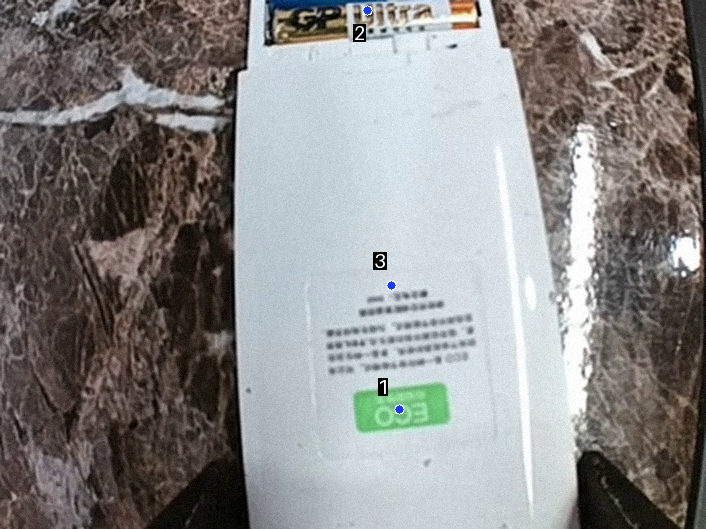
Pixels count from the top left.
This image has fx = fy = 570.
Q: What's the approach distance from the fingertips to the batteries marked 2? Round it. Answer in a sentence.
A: Along where the gripper points, the separation between its tips and the batteries marked 2 is 2 inches.
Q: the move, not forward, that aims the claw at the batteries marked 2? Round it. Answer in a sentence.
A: Lining up the fingers on the batteries marked 2 means moving them 0 inches to the left and 3 inches up.
